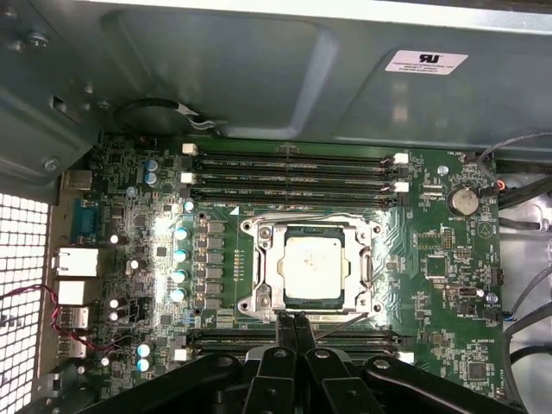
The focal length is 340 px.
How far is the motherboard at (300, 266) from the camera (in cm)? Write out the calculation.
Real span ≈ 28.5 cm
Edges: (111, 266), (498, 266)
Span in pixels = 498 − 111 = 387 px
Depth = focal length × real span / span in pixels = 340 × 28.5 / 387 = 25.0 cm
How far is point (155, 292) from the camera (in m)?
0.24
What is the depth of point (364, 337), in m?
0.24
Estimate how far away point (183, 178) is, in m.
0.23
